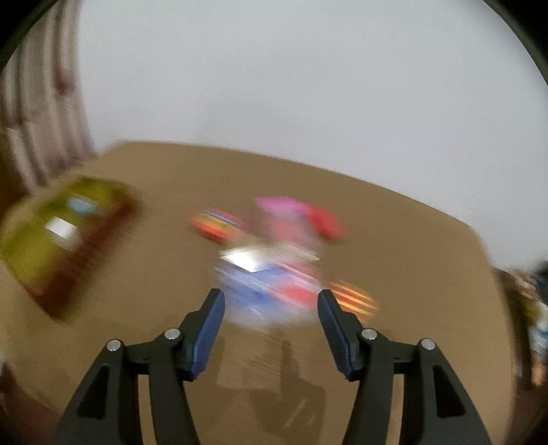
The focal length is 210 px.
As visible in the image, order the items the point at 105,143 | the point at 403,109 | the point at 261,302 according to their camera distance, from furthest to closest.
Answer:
1. the point at 105,143
2. the point at 403,109
3. the point at 261,302

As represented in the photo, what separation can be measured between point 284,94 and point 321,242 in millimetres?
328

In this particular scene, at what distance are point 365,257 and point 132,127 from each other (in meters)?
0.765

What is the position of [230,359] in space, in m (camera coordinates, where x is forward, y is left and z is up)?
(0.184, 0.044, -0.126)

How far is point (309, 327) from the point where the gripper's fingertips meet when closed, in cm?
11.6

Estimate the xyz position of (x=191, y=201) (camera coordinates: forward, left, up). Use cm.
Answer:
(34.1, 14.0, 6.0)

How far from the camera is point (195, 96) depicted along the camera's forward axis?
42.1 centimetres

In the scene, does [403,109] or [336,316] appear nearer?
[336,316]

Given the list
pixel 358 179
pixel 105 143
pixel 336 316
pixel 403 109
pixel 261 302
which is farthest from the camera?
pixel 105 143

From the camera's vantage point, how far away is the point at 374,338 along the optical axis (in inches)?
2.68

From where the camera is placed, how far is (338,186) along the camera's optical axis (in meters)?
0.420

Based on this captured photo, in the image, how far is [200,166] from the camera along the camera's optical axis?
1.388 feet

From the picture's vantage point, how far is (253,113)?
42.7cm

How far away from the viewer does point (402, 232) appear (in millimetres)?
344

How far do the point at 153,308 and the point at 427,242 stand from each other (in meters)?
0.466

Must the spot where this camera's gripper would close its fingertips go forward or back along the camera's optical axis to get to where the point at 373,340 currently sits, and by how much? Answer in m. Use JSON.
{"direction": "back", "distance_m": 0.062}

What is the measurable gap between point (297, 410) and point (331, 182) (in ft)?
1.343

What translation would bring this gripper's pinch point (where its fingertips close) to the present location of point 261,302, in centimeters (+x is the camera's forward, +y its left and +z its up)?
(10.3, 1.5, -4.0)

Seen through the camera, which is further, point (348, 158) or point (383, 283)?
point (348, 158)

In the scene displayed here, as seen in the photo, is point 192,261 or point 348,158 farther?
point 348,158

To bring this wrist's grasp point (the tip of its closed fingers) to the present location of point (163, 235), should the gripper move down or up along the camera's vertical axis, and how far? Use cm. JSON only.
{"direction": "up", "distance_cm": 3.7}

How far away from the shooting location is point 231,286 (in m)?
0.242

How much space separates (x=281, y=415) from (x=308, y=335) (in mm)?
94

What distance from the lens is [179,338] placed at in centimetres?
7.9

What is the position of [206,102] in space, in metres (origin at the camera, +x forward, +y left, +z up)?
(0.429, 0.167, 0.333)

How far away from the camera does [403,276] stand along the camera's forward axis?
0.274 metres

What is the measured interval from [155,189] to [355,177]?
436 mm
